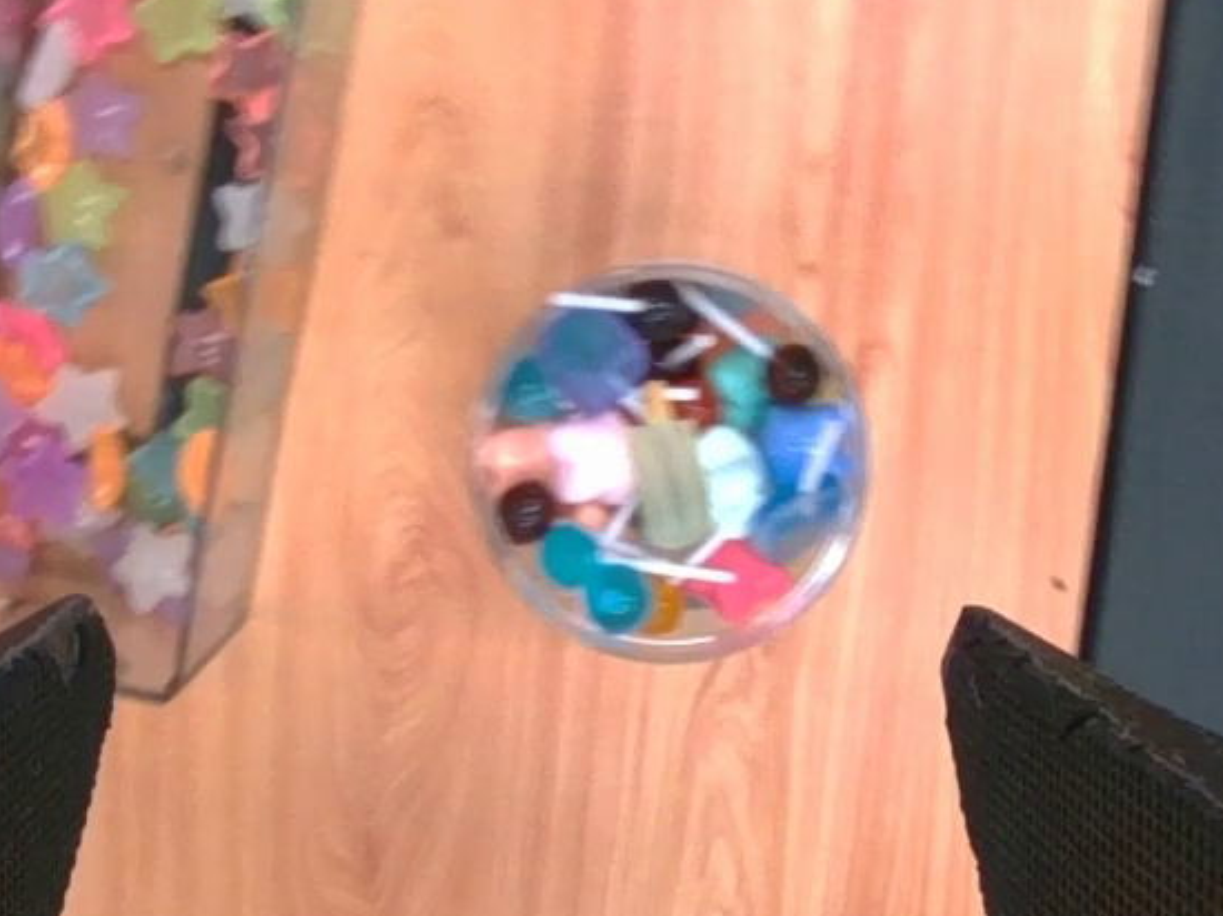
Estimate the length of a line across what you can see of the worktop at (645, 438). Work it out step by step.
True size ~ 19.8 cm
Opposite edges: (293, 390), (1093, 500)
Apparent size = sqrt((1093 - 293)**2 + (500 - 390)**2) = 808 px
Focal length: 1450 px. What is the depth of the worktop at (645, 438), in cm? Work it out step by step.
Depth = focal length * true size / apparent size = 1450 * 19.8 / 808 = 35.5 cm
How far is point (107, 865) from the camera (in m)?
0.384
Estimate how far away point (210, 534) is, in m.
0.332
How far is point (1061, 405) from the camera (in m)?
0.348
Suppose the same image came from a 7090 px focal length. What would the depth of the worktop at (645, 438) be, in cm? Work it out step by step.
Depth = focal length * true size / apparent size = 7090 * 19.8 / 808 = 173.7 cm
